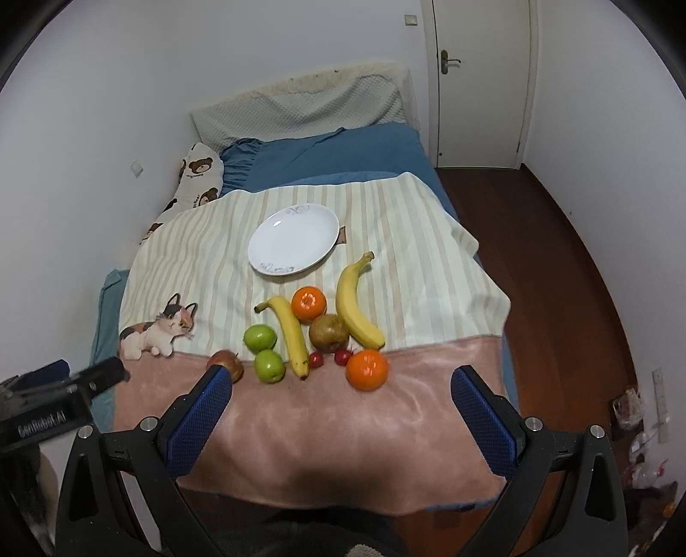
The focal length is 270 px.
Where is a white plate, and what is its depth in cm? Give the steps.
Position in the image: (299, 235)
Opposite edges: (248, 258), (337, 220)
Span in the image = √((337 - 248)² + (258 - 220)²) = 97 px
Real span ≈ 20.6 cm
Depth = focal length · real span / span in the image = 270 · 20.6 / 97 = 57.3 cm
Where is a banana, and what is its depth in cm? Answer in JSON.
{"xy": [291, 329], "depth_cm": 45.3}
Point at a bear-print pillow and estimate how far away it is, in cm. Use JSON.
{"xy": [201, 175], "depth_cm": 130.3}
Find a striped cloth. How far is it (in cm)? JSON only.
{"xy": [425, 291], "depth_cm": 42.5}
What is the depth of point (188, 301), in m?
0.523
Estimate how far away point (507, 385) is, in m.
0.440
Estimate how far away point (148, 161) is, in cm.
107.0
